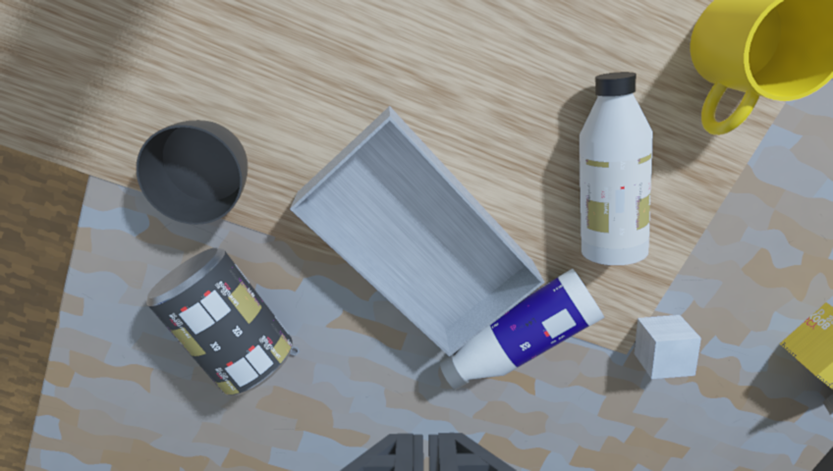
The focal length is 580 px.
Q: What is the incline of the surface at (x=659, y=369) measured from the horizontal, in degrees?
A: 0
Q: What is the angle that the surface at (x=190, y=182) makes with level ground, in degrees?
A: 0
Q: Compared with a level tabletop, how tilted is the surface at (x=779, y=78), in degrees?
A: 90
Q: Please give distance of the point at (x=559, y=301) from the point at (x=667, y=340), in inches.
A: 4
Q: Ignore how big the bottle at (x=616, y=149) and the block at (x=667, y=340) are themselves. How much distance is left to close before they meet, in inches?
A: 4
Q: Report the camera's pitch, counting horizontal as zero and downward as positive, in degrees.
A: 67
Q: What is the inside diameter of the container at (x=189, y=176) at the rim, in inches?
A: 3
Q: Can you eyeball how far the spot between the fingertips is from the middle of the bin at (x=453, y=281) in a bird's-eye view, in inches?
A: 4
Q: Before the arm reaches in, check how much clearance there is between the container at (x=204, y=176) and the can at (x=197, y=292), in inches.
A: 1
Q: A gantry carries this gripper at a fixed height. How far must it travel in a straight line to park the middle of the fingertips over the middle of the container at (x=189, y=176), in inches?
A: 6
